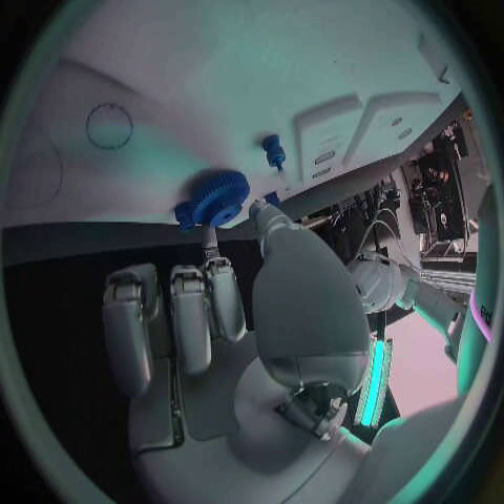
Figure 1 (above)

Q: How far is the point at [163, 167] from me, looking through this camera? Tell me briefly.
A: Depth: 8.0 cm.
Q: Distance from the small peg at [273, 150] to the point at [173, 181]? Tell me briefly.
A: Somewhere around 7.9 cm.
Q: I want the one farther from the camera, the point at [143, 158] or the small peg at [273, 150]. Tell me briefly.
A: The small peg at [273, 150], I'd say.
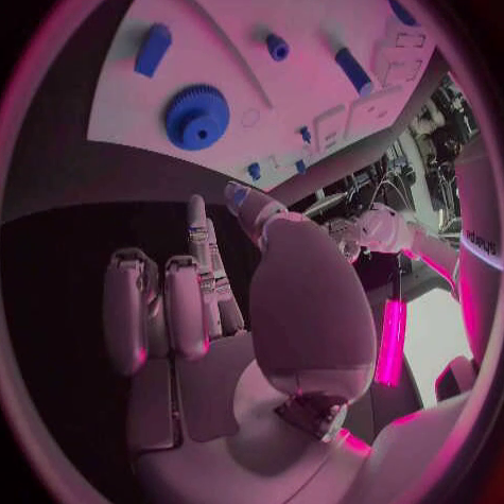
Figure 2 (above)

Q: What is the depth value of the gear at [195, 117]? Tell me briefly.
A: Close to 9.4 cm.
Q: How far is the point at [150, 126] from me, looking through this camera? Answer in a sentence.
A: It's 9.2 cm away.
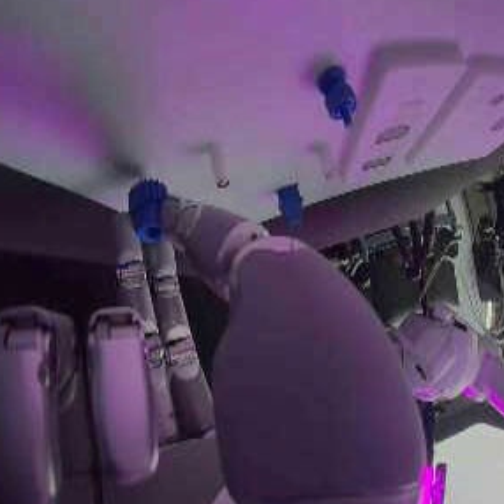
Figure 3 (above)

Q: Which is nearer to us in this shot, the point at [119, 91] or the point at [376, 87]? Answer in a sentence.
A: That would be the point at [119, 91].
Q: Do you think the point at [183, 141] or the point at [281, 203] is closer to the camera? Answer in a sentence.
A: The point at [183, 141] is nearer the lens.
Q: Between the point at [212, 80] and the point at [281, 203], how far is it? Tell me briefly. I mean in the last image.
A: Straight line: 12.7 cm.
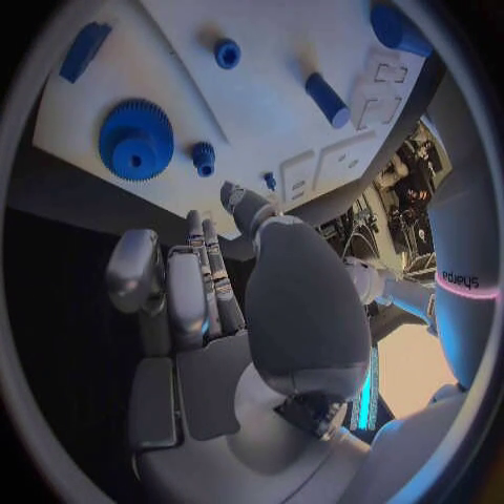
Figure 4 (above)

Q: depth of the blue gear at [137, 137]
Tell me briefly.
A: Roughly 6.8 cm from the viewpoint.
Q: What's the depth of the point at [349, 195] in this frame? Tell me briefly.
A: Close to 39.5 cm.
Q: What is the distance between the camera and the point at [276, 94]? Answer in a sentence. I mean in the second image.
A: The depth is 11.6 cm.
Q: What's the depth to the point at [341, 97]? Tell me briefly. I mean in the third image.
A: 10.0 cm from the camera.
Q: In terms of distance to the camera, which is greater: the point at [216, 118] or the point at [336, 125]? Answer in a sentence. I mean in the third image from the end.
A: That would be the point at [336, 125].
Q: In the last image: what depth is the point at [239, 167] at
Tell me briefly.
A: Roughly 16.4 cm.
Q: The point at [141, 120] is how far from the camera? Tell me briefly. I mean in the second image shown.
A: About 8.1 cm.
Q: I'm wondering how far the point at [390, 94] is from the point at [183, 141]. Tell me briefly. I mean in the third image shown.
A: Approximately 11.2 cm.
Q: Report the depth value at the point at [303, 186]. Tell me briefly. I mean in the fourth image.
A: About 24.8 cm from the camera.
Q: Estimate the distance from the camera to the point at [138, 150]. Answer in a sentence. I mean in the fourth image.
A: I'd estimate 7.4 cm.
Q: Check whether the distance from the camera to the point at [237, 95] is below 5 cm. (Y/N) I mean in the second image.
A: N
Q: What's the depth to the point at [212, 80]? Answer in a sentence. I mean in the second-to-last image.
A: I'd estimate 8.9 cm.
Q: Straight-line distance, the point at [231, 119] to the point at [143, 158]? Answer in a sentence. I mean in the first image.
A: It's about 5.6 cm.
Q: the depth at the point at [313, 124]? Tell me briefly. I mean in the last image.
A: Somewhere near 12.8 cm.
